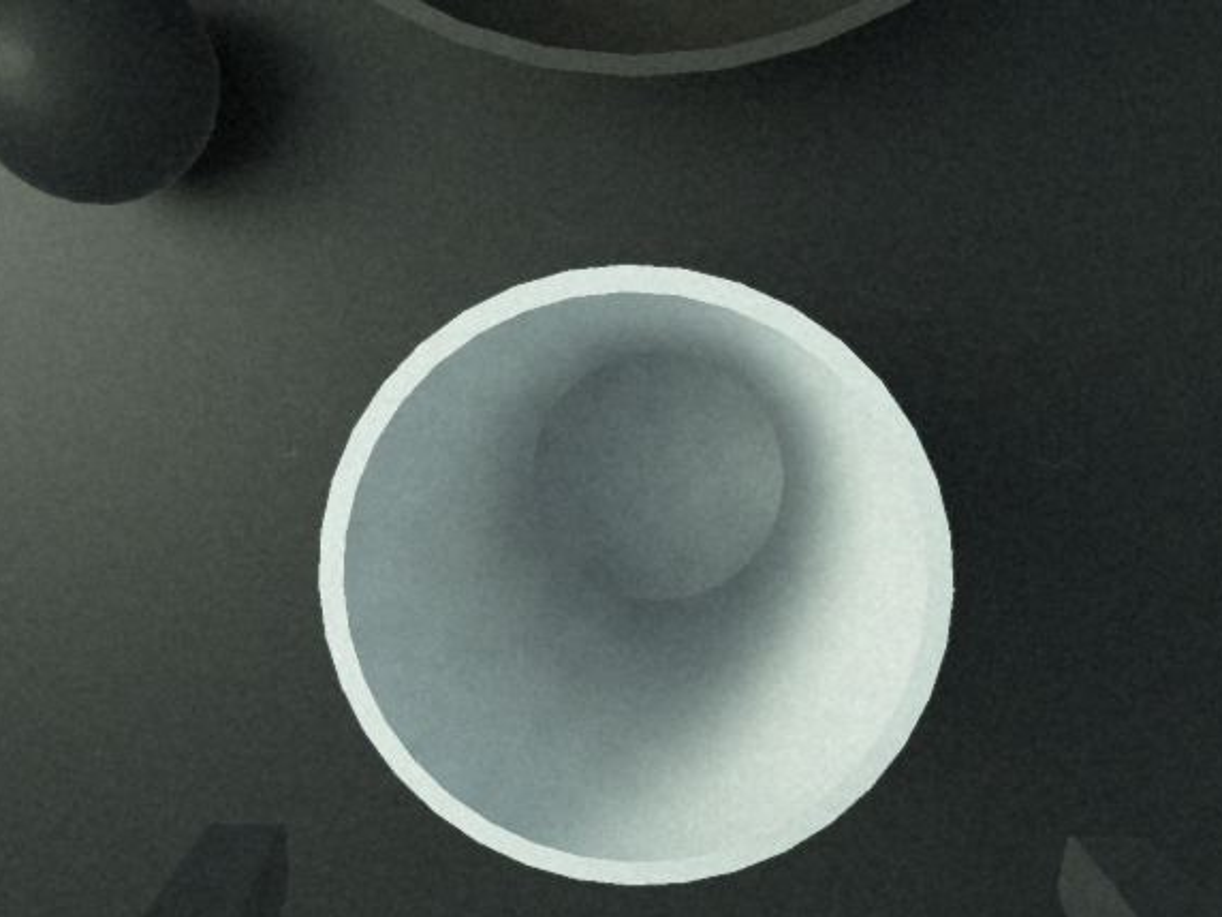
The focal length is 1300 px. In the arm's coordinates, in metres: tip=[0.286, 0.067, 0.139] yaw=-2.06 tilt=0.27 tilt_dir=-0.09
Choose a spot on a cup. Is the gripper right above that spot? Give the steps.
Cup: at (635, 576)
Spot straight below the gripper: (691, 547)
Offset right in the image ≈ -0.010 m
Offset up in the image ≈ -0.007 m
Image right, in the arm's axes = (cos(yaw), sin(yaw)) = (cos(-2.06), sin(-2.06)) = (-0.470, -0.883)
Image up, in the arm's axes = (-sin(yaw), cos(yaw)) = (0.883, -0.470)
Move = offset right × image right + offset up × image up = -0.010 × (-0.470, -0.883) + (-0.007) × (0.883, -0.470) = (-0.001, 0.012) m
Goal = tip + move = (0.286, 0.067) + (-0.001, 0.012) = (0.285, 0.079) m
Length of the move = √((-0.001)² + 0.012²) = 0.012 m
Lined up (within 0.02 m)? 0.012 < 0.02, so yes
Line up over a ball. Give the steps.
Ball: at (88, 92)
Spot straight below the gripper: (691, 547)
Offset right in the image ≈ -0.097 m
Offset up in the image ≈ 0.076 m
Image right, in the arm's axes = (cos(yaw), sin(yaw)) = (cos(-2.06), sin(-2.06)) = (-0.470, -0.883)
Image up, in the arm's axes = (-sin(yaw), cos(yaw)) = (0.883, -0.470)
Move = offset right × image right + offset up × image up = -0.097 × (-0.470, -0.883) + 0.076 × (0.883, -0.470) = (0.113, 0.050) m
Goal = tip + move = (0.286, 0.067) + (0.113, 0.050) = (0.399, 0.117) m
Length of the move = √(0.113² + 0.050²) = 0.124 m
Lined up already (within 0.02 m)? 0.124 ≥ 0.02, so no
